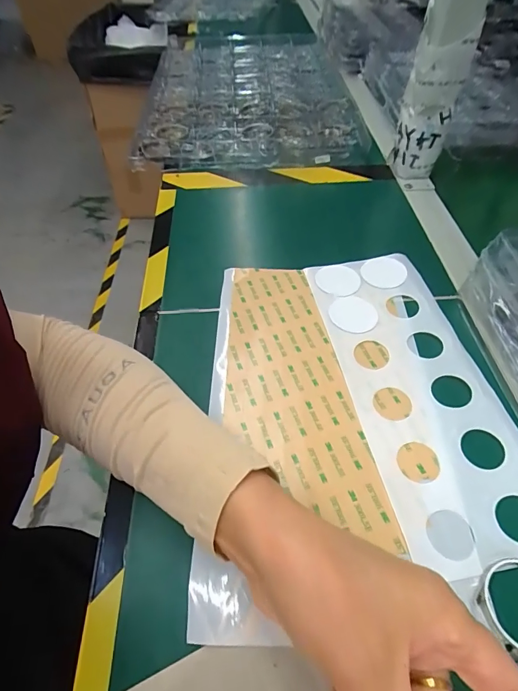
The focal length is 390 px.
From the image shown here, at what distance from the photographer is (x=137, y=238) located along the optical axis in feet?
5.536

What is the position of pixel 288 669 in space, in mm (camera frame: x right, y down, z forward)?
(15, 166, 199)

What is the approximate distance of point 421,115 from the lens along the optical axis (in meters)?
0.448

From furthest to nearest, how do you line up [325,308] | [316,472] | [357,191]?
1. [357,191]
2. [325,308]
3. [316,472]

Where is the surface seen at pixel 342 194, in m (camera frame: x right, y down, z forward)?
(0.110, -0.198, 0.511)

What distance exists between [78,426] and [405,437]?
222mm

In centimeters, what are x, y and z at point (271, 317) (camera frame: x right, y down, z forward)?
(1.2, -2.6, 35.6)

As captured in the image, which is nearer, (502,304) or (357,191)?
(502,304)

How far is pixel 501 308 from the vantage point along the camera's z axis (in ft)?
1.018

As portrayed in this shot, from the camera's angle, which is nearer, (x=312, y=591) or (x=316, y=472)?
(x=312, y=591)

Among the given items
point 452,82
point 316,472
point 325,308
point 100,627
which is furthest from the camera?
point 452,82

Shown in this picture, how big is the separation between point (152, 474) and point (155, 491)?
0.011 m

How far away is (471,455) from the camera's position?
27.0 cm

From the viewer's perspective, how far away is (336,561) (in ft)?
0.518

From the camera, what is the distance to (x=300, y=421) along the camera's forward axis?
28.8 centimetres

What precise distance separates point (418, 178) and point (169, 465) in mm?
483

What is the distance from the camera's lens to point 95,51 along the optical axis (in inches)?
55.53

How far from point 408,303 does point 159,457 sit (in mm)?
267

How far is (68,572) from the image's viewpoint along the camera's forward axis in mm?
346

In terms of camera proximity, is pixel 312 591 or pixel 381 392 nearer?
pixel 312 591

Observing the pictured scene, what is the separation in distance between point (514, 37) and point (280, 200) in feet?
2.076

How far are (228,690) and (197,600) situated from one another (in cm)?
4.3

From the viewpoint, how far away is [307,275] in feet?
1.272
